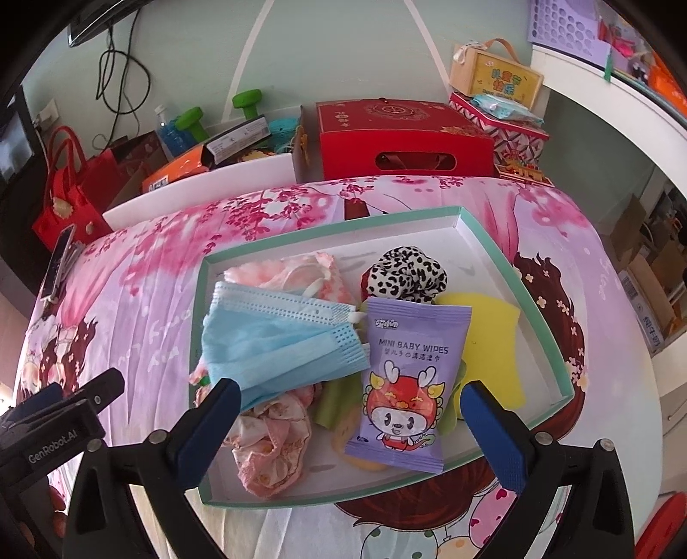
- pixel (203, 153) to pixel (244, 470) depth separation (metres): 0.181
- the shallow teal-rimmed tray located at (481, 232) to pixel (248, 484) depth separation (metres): 0.122
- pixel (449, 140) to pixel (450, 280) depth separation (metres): 0.139
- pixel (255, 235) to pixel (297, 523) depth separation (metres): 0.157
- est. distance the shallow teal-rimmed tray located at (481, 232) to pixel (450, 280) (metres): 0.069
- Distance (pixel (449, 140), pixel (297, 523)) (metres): 0.562
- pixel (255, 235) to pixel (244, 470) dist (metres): 0.254
